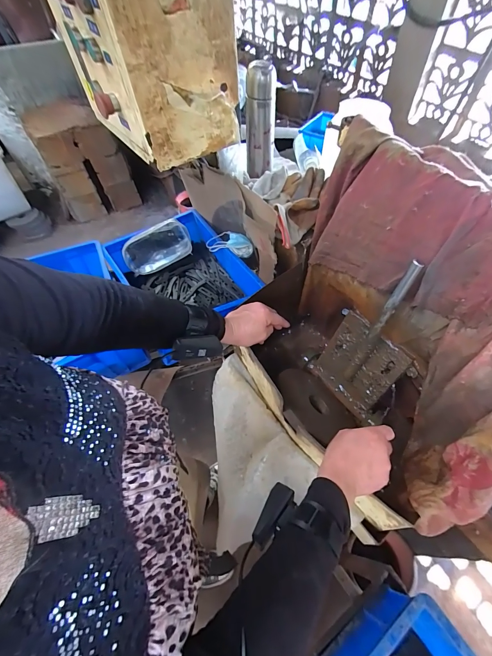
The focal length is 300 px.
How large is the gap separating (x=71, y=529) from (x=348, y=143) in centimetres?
63.4

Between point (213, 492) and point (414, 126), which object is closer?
point (213, 492)

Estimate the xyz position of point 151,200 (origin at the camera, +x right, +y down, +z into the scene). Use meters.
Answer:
(-0.657, -0.927, 2.266)

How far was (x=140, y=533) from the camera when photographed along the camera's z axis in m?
0.23

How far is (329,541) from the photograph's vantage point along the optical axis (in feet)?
0.97

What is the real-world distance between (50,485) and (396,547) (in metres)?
1.15

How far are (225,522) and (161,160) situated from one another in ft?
2.37

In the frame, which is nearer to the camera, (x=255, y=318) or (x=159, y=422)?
(x=159, y=422)

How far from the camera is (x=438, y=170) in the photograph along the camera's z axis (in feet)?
1.46

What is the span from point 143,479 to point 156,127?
1.792ft

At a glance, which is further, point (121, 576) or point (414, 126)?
point (414, 126)

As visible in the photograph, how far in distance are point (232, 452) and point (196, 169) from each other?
0.66 m

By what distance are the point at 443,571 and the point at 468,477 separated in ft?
3.08

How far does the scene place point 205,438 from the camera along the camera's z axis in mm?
1312

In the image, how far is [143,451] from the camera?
0.26 meters

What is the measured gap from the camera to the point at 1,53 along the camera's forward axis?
6.071 feet

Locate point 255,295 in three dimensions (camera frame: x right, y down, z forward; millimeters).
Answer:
(27, -67, 625)

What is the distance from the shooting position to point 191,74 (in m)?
0.51

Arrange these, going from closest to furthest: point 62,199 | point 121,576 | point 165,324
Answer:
point 121,576
point 165,324
point 62,199

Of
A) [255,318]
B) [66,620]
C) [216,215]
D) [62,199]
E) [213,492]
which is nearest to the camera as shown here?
[66,620]

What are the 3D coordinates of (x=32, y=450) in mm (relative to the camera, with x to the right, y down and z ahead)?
(-125, 74, 192)

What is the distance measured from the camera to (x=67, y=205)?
2.08 metres

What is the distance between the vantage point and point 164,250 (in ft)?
3.02
